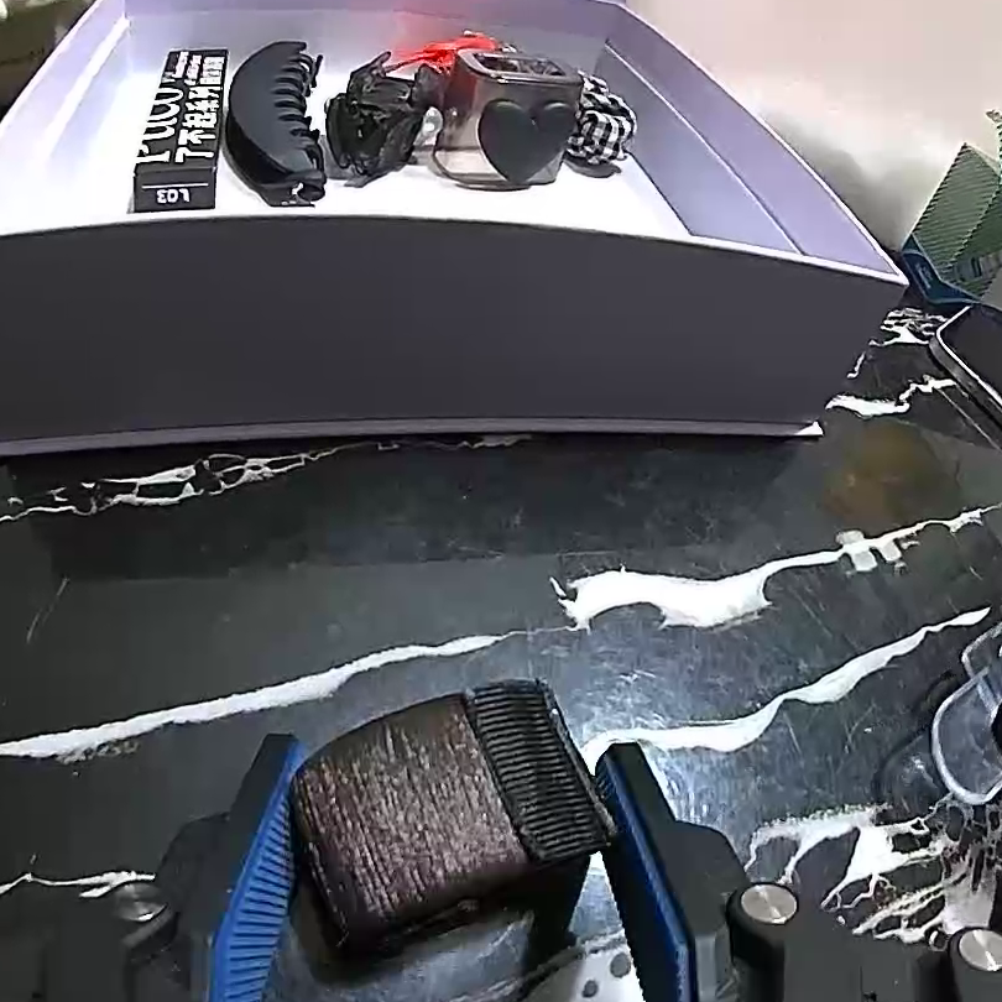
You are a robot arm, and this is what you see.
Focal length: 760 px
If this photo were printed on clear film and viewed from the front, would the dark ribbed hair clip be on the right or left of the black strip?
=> Right.
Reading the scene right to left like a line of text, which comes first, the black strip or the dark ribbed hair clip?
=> The dark ribbed hair clip.
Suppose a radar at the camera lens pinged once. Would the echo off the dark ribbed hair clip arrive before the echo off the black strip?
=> Yes.
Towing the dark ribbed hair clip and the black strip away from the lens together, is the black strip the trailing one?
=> No.
